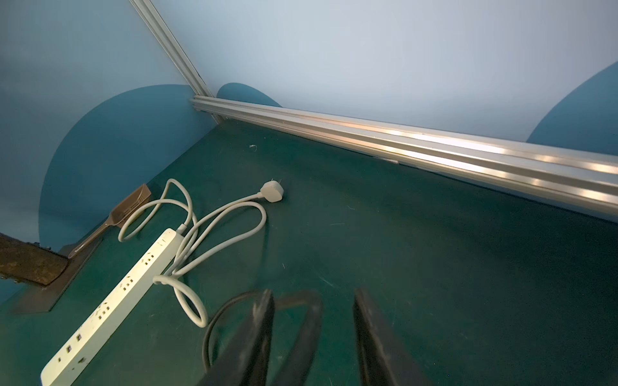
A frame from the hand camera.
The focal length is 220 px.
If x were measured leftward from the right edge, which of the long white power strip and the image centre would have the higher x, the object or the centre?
The object
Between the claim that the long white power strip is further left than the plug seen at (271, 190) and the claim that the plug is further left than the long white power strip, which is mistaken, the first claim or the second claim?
The second claim
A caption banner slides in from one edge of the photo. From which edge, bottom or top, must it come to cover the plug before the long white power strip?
Top
